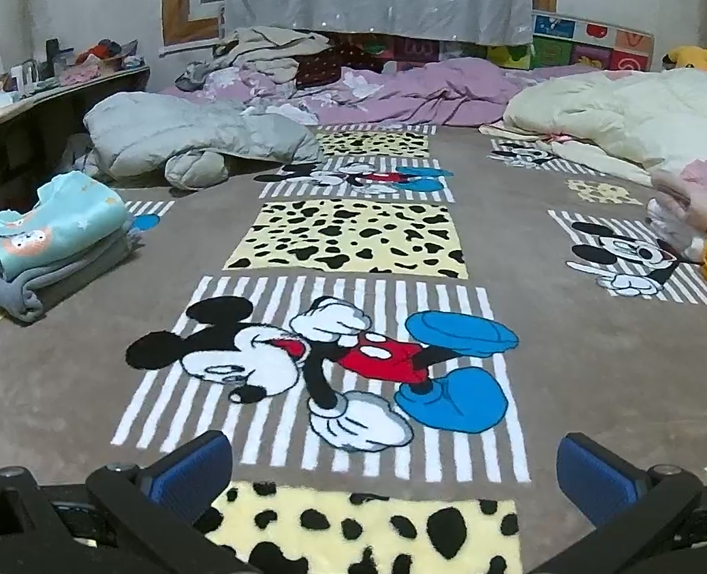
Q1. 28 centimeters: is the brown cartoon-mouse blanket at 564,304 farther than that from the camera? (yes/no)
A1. Yes.

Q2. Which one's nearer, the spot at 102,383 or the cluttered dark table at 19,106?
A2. spot at 102,383

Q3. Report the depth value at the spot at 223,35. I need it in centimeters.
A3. 177.1

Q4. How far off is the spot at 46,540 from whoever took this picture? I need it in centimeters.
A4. 6.1

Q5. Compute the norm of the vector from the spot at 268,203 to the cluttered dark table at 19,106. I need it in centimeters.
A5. 91.4

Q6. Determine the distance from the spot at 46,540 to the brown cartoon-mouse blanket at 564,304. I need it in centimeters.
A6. 57.9

